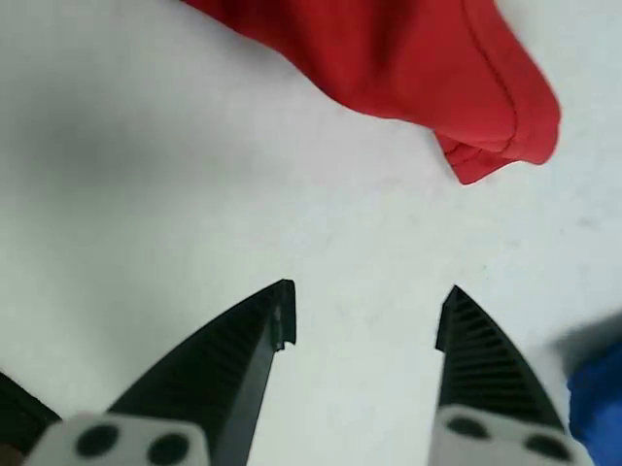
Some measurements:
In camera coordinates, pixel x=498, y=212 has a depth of 18.9 centimeters.
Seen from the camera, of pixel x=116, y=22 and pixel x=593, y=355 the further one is pixel x=593, y=355.
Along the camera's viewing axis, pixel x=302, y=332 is 21.7 centimeters out.
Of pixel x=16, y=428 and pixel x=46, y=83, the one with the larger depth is pixel x=16, y=428.
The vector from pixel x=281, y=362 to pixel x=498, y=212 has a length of 12.8 centimeters.
